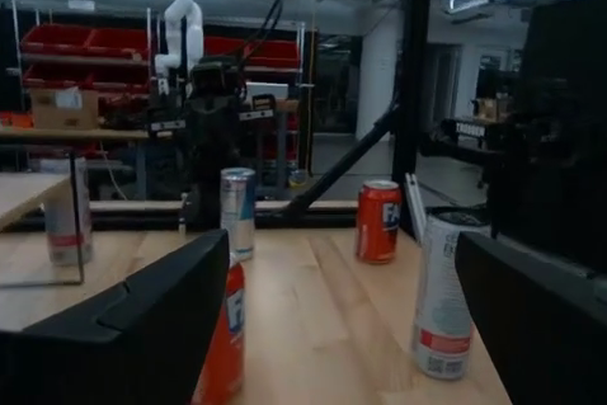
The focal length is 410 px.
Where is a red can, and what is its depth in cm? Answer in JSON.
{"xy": [379, 196], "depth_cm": 61.6}
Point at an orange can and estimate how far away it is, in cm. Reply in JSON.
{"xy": [221, 373], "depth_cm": 33.9}
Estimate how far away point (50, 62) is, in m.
3.420
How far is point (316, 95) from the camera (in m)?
4.620
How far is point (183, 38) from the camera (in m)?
2.678
